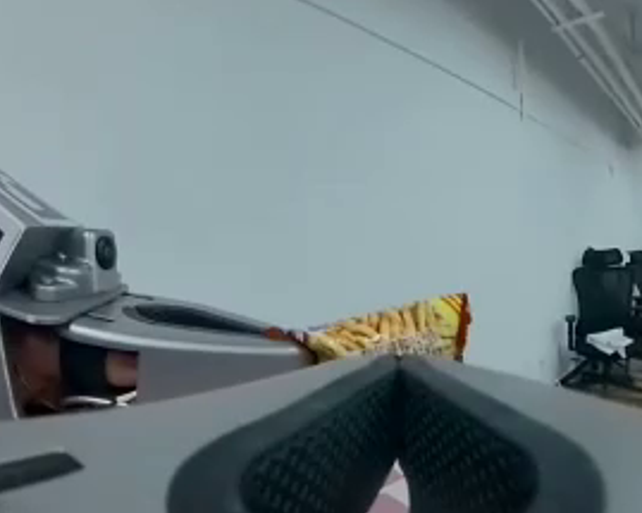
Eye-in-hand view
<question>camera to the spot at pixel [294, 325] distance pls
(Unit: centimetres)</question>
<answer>about 127.0 centimetres</answer>
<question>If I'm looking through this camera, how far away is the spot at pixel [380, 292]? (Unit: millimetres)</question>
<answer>about 1452 millimetres</answer>
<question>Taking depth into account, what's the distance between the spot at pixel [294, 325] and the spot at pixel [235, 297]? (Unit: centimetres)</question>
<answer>about 23.4 centimetres</answer>
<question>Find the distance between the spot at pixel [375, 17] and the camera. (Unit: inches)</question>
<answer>about 52.9 inches</answer>
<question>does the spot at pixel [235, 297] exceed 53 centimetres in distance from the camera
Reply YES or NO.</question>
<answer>YES</answer>
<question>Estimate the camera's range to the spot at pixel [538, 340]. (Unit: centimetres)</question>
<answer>about 217.0 centimetres</answer>
